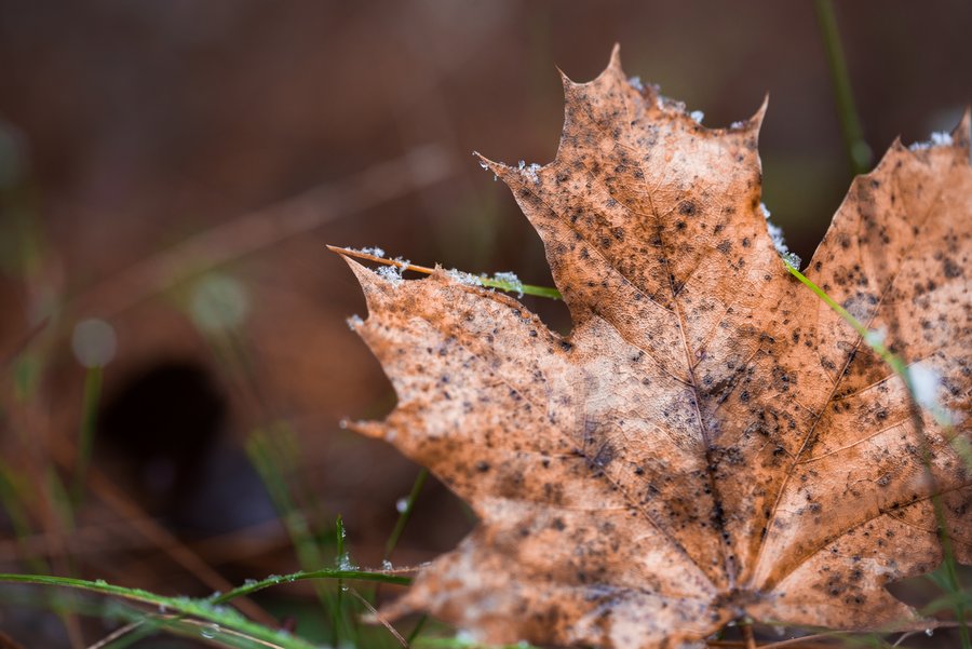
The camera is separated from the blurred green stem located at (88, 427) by 16.4 cm.
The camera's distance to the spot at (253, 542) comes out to 18.7 cm.
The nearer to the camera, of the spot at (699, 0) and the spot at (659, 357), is the spot at (659, 357).
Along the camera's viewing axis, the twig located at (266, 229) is 24.5 cm out.
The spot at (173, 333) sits 22.6 cm from the camera.
